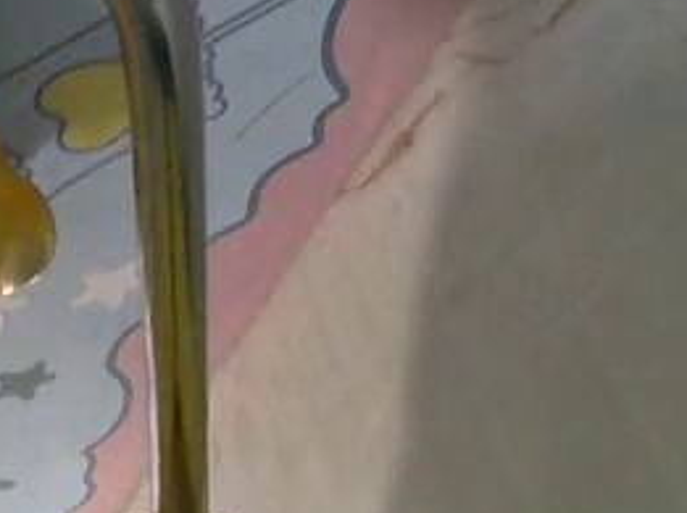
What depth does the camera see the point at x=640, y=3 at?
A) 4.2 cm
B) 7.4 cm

B

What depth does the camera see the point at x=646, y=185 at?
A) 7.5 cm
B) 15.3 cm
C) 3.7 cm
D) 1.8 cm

A

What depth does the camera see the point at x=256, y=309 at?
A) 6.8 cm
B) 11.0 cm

B

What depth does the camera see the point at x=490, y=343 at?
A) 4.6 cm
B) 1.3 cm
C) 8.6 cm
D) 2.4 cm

C

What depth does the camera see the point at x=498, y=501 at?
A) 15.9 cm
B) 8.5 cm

B

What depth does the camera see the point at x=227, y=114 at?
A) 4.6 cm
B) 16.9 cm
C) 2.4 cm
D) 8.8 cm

D

